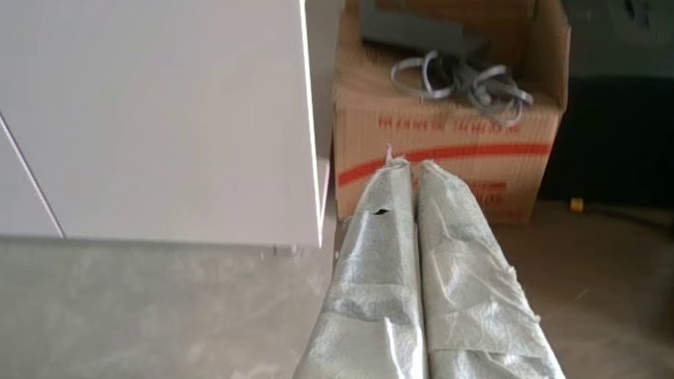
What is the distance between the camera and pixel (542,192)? Estimated at 104.3cm.
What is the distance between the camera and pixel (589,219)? Estimated at 102.4cm.
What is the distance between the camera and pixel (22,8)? Estimated at 63.1cm.
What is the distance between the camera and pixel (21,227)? Estimated at 88.9cm.
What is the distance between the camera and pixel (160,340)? Estimated at 89.5cm.
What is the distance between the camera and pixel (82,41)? Estimated at 65.2cm.
